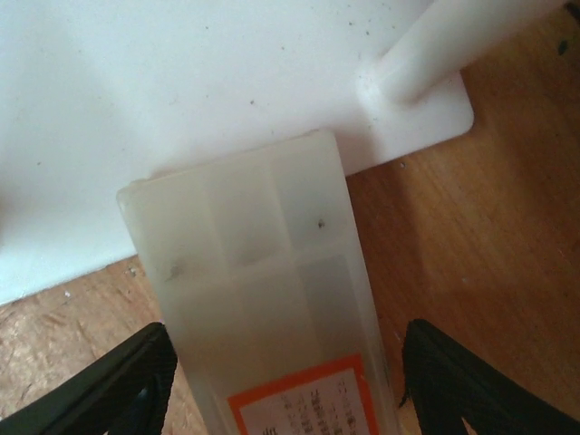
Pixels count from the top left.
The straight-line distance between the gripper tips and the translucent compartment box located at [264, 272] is 27 mm.
